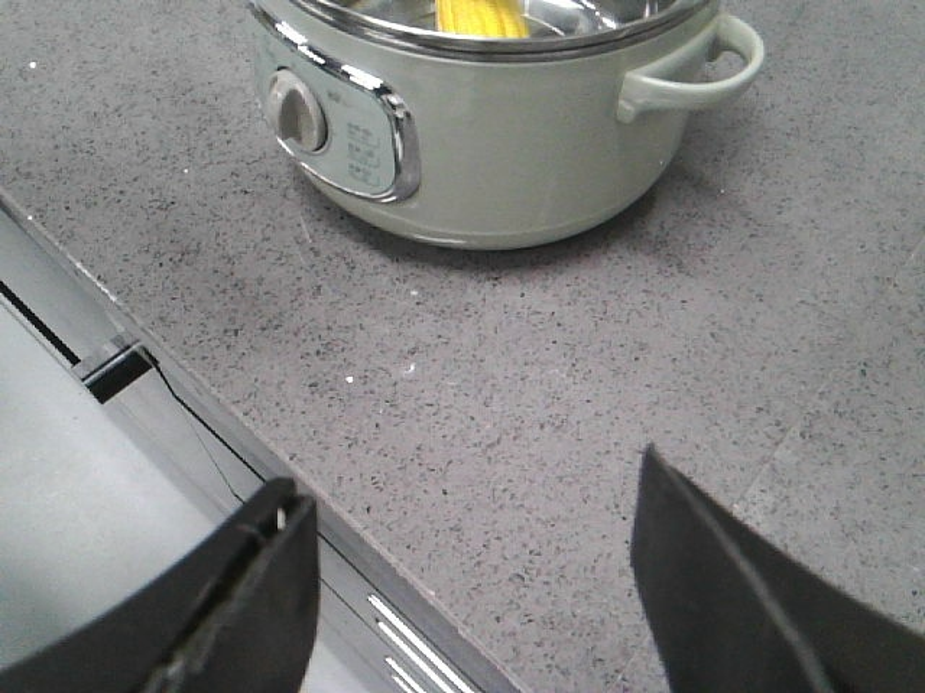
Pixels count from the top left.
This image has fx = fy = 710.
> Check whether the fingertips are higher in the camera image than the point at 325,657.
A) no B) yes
B) yes
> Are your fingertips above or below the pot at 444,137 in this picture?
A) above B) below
B) below
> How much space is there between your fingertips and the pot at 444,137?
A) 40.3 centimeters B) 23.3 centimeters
B) 23.3 centimeters
